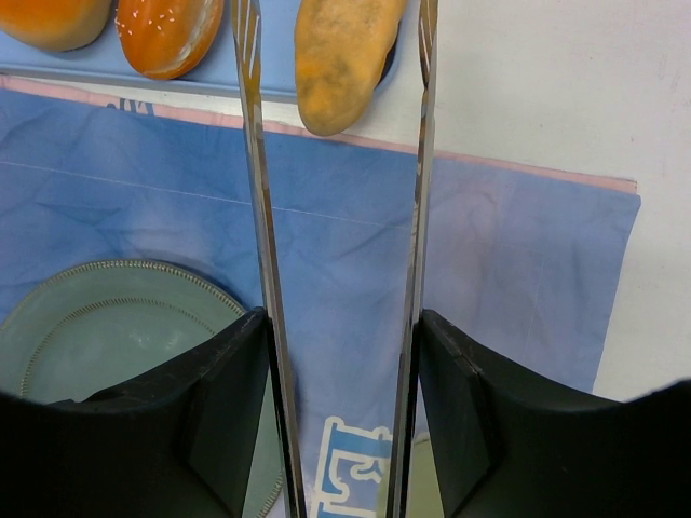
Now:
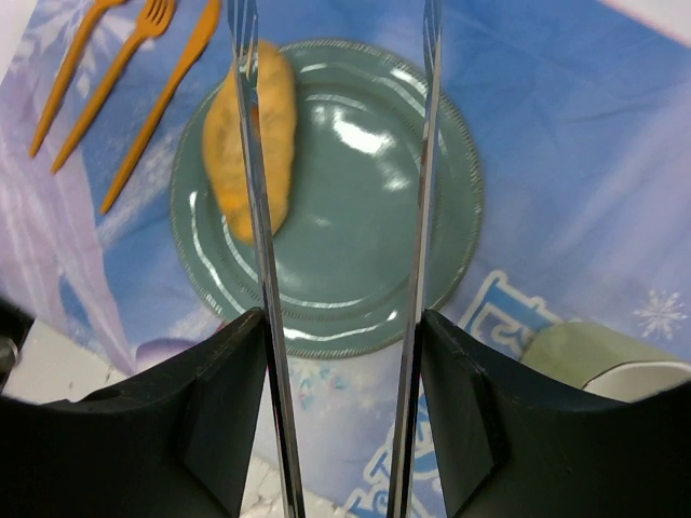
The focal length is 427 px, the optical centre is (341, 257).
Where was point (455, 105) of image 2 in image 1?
[227, 279]
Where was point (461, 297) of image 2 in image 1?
[307, 452]
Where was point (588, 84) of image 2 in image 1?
[342, 218]
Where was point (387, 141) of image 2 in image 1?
[177, 337]
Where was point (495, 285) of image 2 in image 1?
[335, 430]
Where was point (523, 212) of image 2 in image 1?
[331, 355]
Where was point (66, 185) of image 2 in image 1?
out of view
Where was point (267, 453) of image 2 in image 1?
out of view
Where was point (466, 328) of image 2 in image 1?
[325, 479]
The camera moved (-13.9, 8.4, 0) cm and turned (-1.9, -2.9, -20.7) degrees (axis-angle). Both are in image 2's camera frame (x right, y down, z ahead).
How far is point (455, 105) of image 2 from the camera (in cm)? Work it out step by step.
Match in image 1: (227, 279)
Lens distortion: small
Corrected for the turn = (227, 279) rotated by (1.9, 2.9, 20.7) degrees = (251, 228)
Shift in x = 251 - 455 = -204 px
Pixels from centre = 251 - 341 = -90 px
Depth = (focal length × move right - pixels from centre × move ahead) / shift = (427 × (-13.9) - (-90) × 0) / (-204) = (-5935.3 - 0) / (-204) = -5935.3 / (-204) = 29.1 cm
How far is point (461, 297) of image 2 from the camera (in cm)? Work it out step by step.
Match in image 1: (307, 452)
Lens distortion: small
Corrected for the turn = (307, 452) rotated by (1.9, 2.9, 20.7) degrees = (266, 414)
Shift in x = 266 - 461 = -195 px
Pixels from centre = 266 - 341 = -75 px
Depth = (focal length × move right - pixels from centre × move ahead) / shift = (427 × (-13.9) - (-75) × 0) / (-195) = (-5935.3 - 0) / (-195) = -5935.3 / (-195) = 30.4 cm
